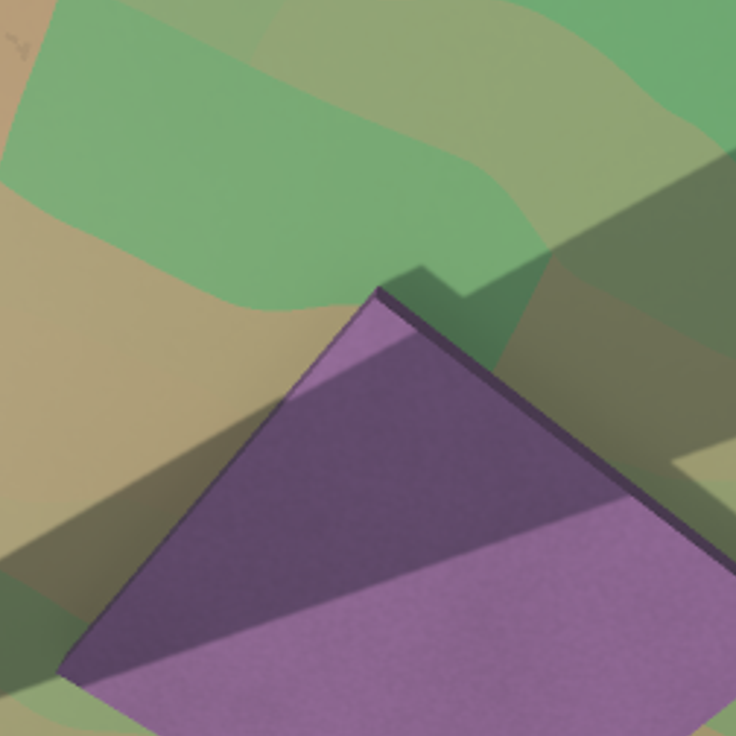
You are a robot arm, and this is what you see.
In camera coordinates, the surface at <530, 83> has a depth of 6.8 cm.
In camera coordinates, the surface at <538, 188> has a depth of 7.1 cm.
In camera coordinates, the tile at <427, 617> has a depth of 8.4 cm.
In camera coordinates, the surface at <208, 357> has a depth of 7.9 cm.
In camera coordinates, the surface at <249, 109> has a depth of 7.1 cm.
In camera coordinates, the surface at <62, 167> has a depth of 7.4 cm.
